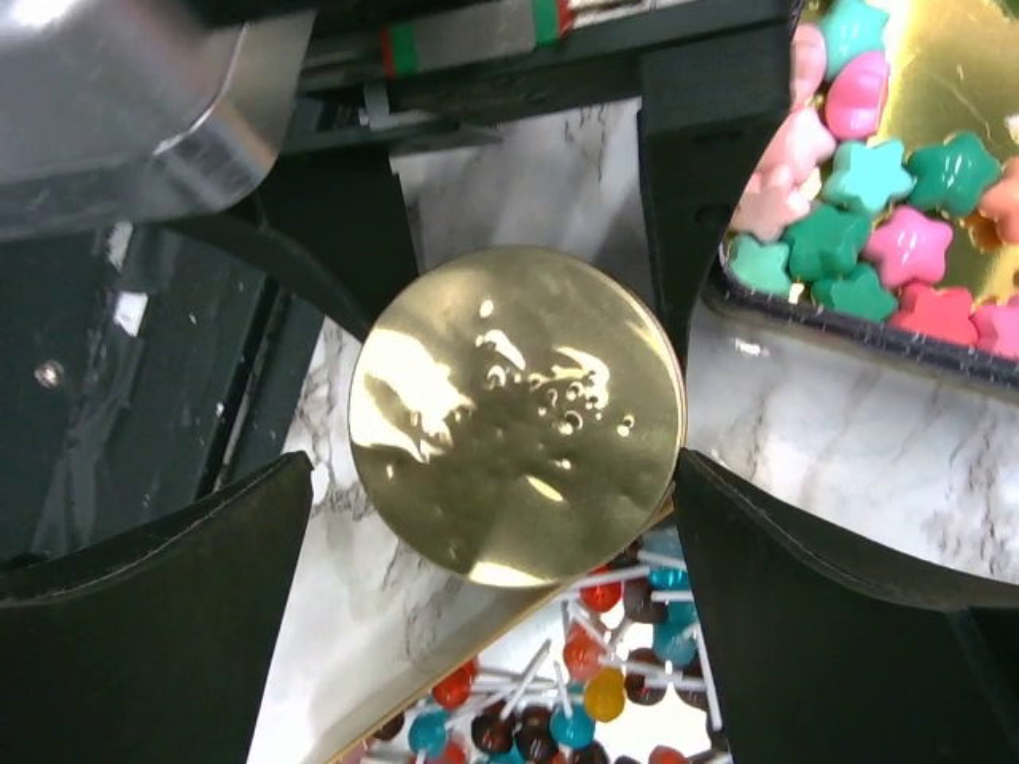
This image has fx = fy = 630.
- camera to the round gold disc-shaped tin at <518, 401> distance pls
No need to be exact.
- The depth is 6 inches.
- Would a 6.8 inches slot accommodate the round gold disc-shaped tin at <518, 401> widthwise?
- Yes.
